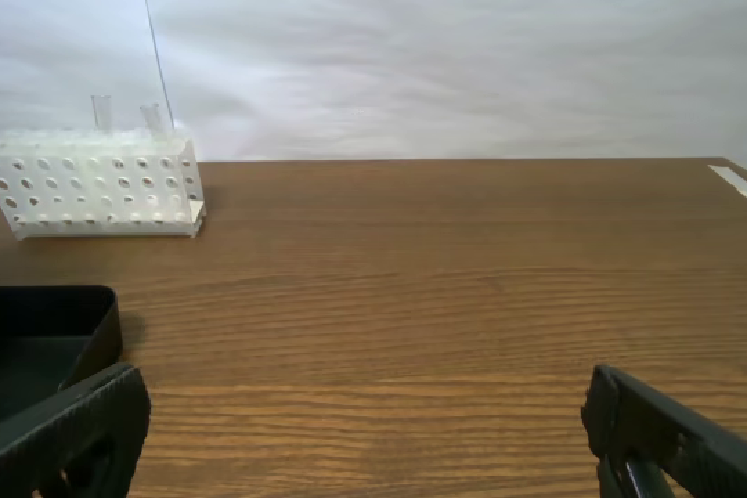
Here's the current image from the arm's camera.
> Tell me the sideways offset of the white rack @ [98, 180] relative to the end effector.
That's 27.0 cm to the left.
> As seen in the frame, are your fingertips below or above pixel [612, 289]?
The fingertips appear below pixel [612, 289] in the frame.
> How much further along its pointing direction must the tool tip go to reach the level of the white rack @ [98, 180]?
30.2 cm more.
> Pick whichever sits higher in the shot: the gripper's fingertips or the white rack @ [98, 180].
The white rack @ [98, 180] is higher in the shot.
